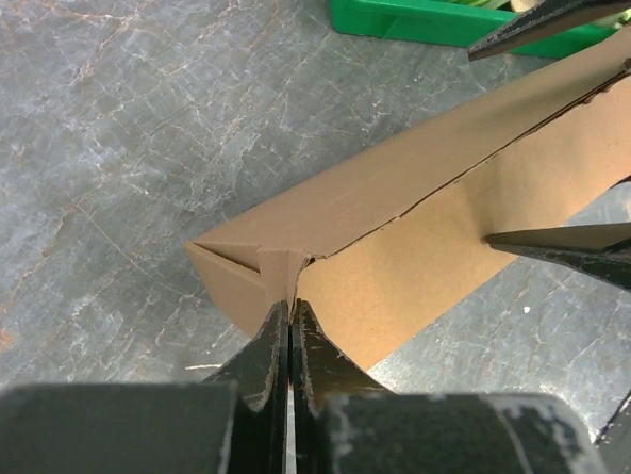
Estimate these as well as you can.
- Looking at the image, how far left or right of the fingertips is the cardboard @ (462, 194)? Answer in mm. No need to be exact.
- 83 mm to the right
- Which way is the green tray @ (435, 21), left or right of the gripper jaws?
- right
- Distance the end effector must still advance to draw even with the green tray? Answer in mm. No need to be exact.
- 356 mm
- Along the tool's pointing axis, how far past the tip is the cardboard? Answer in mm. No need to be exact.
- 72 mm
